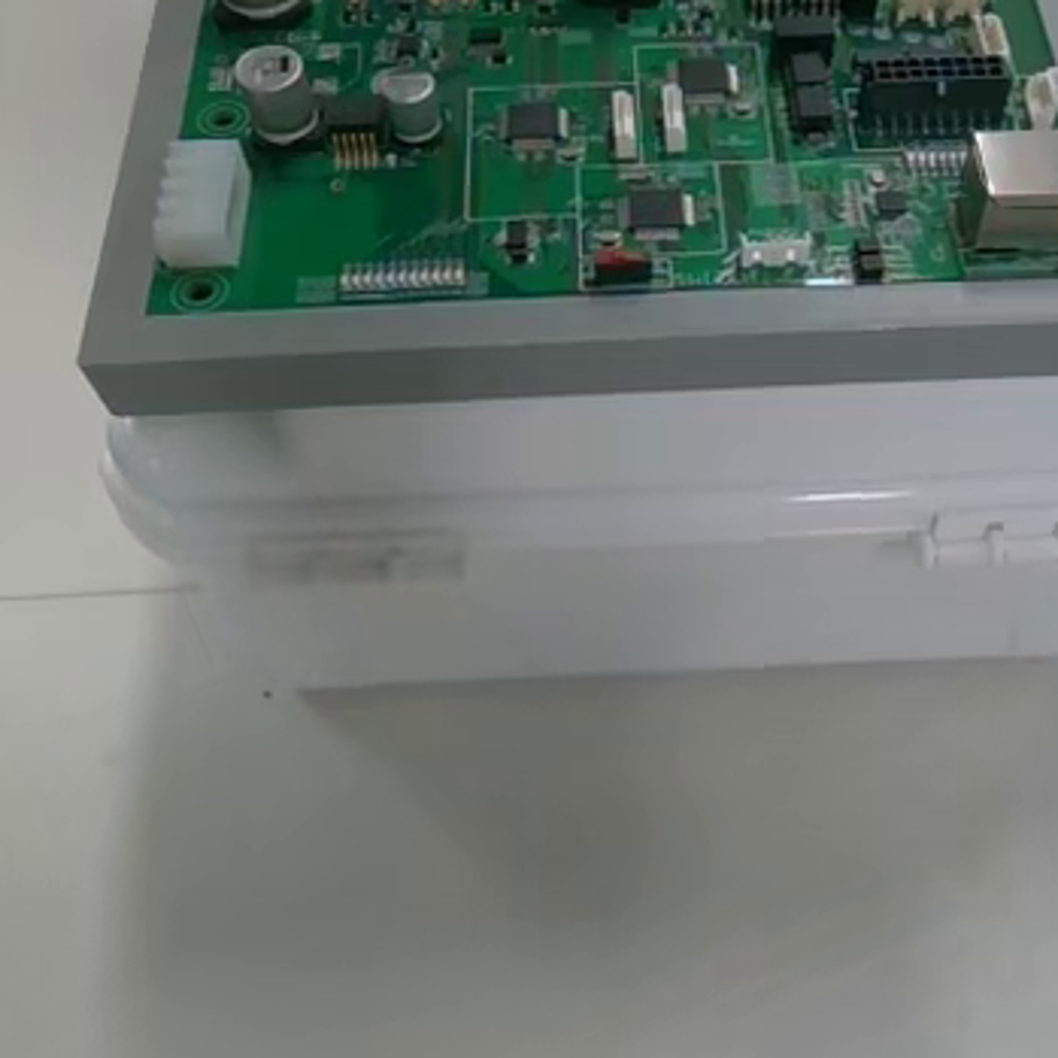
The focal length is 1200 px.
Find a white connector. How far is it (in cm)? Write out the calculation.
Location: (201, 201)
Edge pixels: (160, 198), (247, 210)
Apparent size = sqrt((247 - 160)^2 + (210 - 198)^2) = 88 px
True size ≈ 1.5 cm
Depth = focal length * true size / apparent size = 1200 * 1.5 / 88 = 20.5 cm
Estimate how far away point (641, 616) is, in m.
0.309
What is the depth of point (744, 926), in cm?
31.8
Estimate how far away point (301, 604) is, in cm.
29.1
